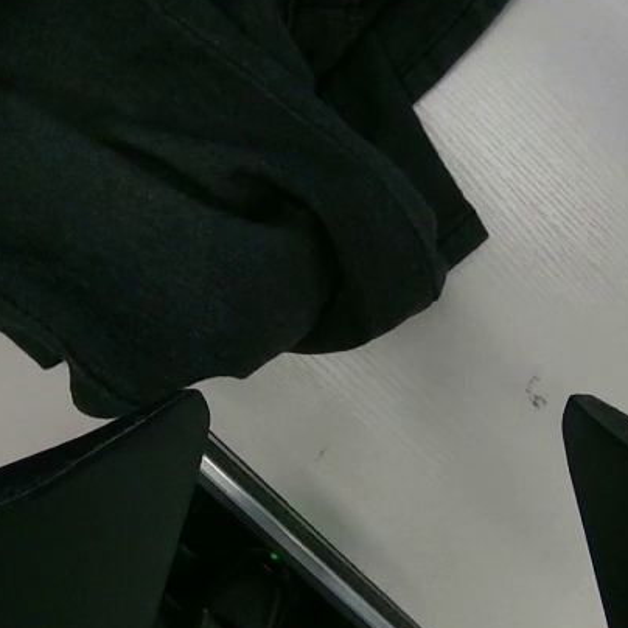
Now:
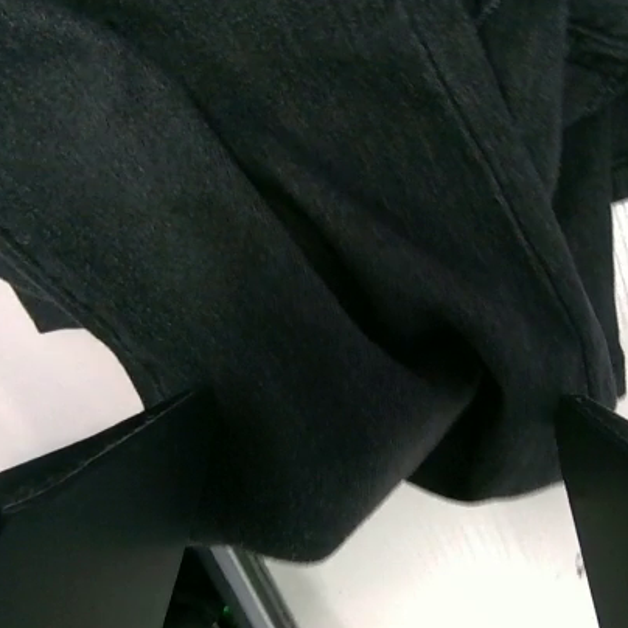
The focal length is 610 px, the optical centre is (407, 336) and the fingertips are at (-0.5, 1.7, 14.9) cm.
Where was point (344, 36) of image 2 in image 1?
[131, 38]
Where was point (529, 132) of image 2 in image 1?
[271, 47]
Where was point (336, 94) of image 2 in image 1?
[144, 78]
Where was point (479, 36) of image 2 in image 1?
[212, 1]
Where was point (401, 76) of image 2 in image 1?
[175, 47]
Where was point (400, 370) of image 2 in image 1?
[252, 227]
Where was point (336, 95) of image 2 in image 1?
[145, 79]
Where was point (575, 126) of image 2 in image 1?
[348, 53]
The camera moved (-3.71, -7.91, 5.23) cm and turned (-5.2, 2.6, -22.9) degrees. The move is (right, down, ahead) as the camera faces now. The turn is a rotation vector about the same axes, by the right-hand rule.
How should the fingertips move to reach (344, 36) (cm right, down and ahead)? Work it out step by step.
In image 1: (131, 38)
Lens distortion: small
Without the rotation = (131, 38) rotated by (5.2, -2.6, 22.9) degrees = (241, -137)
Parallax in y = -137 − 36 = -173 px
Pixels from centre = -137 − 336 = -473 px
Depth = (focal length × move down − pixels from centre × move ahead) ÷ parallax = (610 × (-7.91) − (-473) × 5.23) ÷ (-173) = (-4825.1 − (-2473.79)) ÷ (-173) = -2351.31 ÷ (-173) = 13.6 cm
Right of the camera = (x − centre x) × depth ÷ focal length = (344 − 407) × 13.6 ÷ 610 = -1.4 cm
Down from the camera = (y − centre y) × depth ÷ focal length = (36 − 336) × 13.6 ÷ 610 = -6.7 cm
From the fingertips = (right, down, depth) − fingertips = (-1.4, -6.7, 13.6) − (-0.5, 1.7, 14.9) = (-0.9, -8.4, -1.3) cm
Between the fingers? no
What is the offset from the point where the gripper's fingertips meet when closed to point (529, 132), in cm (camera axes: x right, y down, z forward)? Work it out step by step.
In image 1: (271, 47)
Lens distortion: small
Without the rotation = (271, 47) rotated by (5.2, -2.6, 22.9) degrees = (377, -63)
Parallax in y = -63 − 132 = -195 px
Pixels from centre = -63 − 336 = -399 px
Depth = (focal length × move down − pixels from centre × move ahead) ÷ parallax = (610 × (-7.91) − (-399) × 5.23) ÷ (-195) = (-4825.1 − (-2086.77)) ÷ (-195) = -2738.33 ÷ (-195) = 14.0 cm
Right of the camera = (x − centre x) × depth ÷ focal length = (529 − 407) × 14.0 ÷ 610 = 2.8 cm
Down from the camera = (y − centre y) × depth ÷ focal length = (132 − 336) × 14.0 ÷ 610 = -4.7 cm
From the fingertips = (right, down, depth) − fingertips = (2.8, -4.7, 14.0) − (-0.5, 1.7, 14.9) = (3.3, -6.4, -0.9) cm
Between the fingers? no
